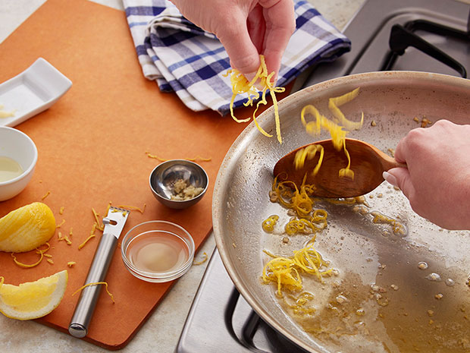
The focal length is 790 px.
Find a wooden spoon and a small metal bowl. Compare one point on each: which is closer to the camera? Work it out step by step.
Wooden spoon: at (332, 165), depth ≈ 77.2 cm
Small metal bowl: at (173, 174), depth ≈ 87.6 cm
Compare the depths: 77.2 < 87.6
Answer: wooden spoon
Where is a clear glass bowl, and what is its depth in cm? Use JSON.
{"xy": [158, 251], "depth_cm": 80.6}
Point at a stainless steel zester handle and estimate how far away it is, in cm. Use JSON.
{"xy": [92, 290], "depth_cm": 75.9}
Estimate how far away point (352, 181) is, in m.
0.767
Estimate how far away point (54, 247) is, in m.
0.811
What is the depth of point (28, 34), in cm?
104.9
